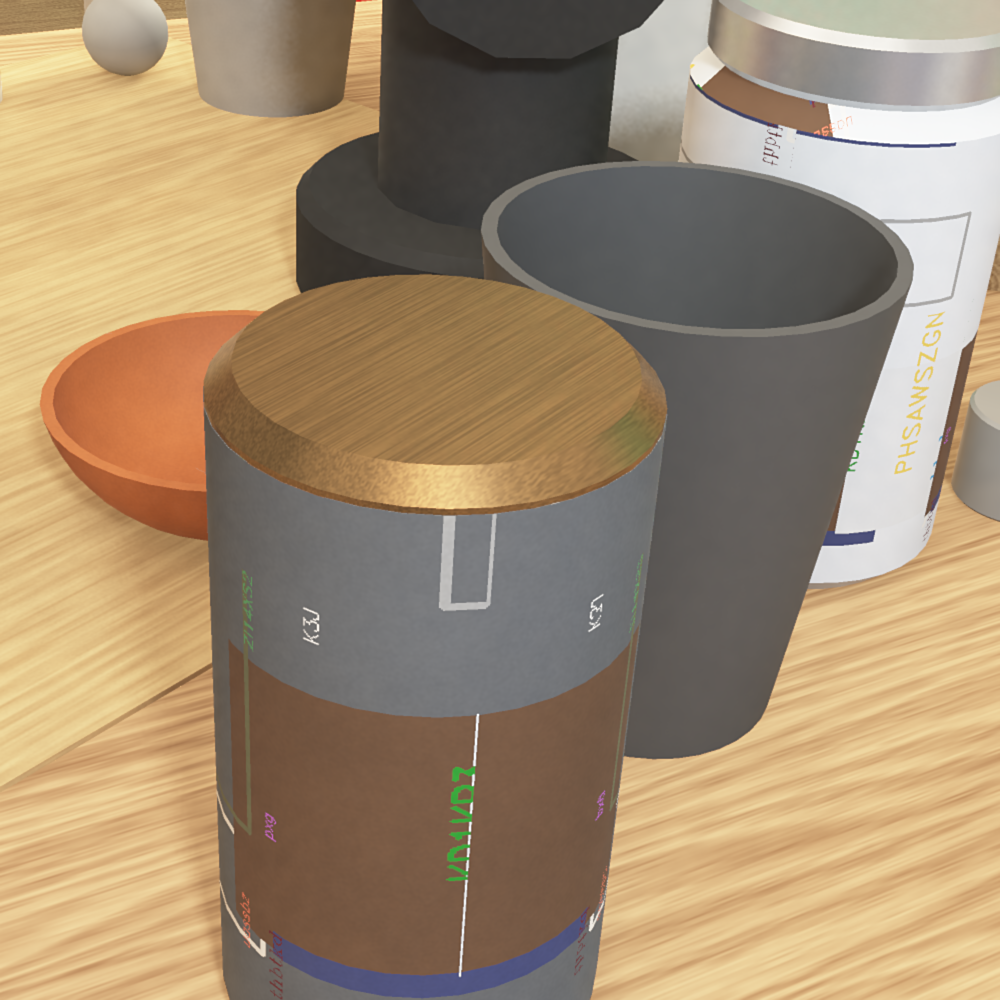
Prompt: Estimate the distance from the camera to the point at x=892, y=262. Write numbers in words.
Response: three hundred thirty-two millimetres

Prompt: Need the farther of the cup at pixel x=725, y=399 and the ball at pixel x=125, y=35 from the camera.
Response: the ball

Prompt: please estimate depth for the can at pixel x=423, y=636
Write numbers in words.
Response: two hundred thirty millimetres

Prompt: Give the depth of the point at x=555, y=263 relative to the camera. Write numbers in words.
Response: three hundred sixty-two millimetres

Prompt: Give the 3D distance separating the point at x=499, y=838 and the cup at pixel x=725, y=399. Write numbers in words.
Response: ninety-four millimetres

